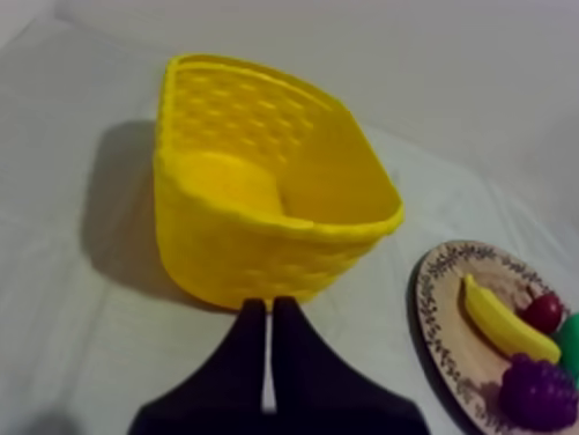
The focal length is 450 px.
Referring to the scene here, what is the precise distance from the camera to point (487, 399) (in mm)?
371

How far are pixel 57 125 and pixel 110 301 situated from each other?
0.23 m

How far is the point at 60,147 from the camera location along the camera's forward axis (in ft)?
1.33

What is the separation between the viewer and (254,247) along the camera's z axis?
28.4cm

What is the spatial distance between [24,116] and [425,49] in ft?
1.87

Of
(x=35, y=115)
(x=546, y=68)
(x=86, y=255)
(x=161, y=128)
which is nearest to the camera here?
(x=161, y=128)

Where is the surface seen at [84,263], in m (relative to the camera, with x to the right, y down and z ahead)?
(-0.160, 0.036, 0.323)

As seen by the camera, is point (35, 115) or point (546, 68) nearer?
point (35, 115)

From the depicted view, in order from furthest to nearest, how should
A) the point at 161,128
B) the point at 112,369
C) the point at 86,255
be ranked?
1. the point at 86,255
2. the point at 161,128
3. the point at 112,369

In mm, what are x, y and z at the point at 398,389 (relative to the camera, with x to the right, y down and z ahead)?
(94, 145, 352)

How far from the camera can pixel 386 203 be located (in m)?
0.36

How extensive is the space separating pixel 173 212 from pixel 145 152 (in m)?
0.20

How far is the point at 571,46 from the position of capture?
614 millimetres

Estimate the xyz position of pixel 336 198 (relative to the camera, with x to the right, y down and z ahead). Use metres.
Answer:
(0.044, -0.018, 0.417)

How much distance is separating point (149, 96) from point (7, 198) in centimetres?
25.8

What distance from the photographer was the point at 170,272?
333 millimetres

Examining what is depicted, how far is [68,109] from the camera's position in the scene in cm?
45.8

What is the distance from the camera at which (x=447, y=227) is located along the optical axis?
1.937ft

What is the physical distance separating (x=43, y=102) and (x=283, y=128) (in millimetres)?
281

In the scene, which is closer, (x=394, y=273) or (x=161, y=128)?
(x=161, y=128)

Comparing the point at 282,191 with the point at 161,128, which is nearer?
the point at 161,128

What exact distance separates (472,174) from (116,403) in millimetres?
707

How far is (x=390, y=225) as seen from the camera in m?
0.32
